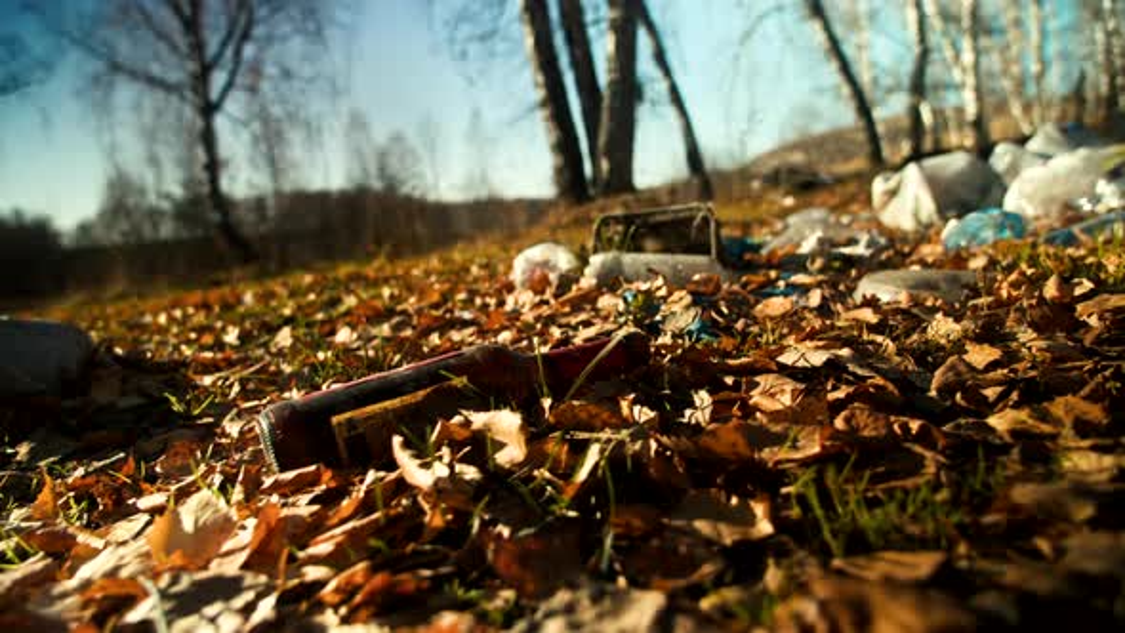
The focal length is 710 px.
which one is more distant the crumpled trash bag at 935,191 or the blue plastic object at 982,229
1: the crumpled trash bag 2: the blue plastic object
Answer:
1
